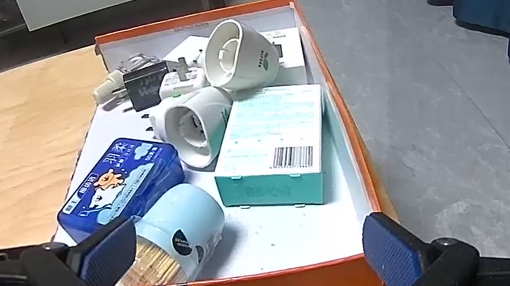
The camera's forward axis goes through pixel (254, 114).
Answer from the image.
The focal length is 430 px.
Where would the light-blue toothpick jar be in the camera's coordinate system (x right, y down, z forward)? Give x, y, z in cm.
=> (-4.1, 7.1, 25.6)
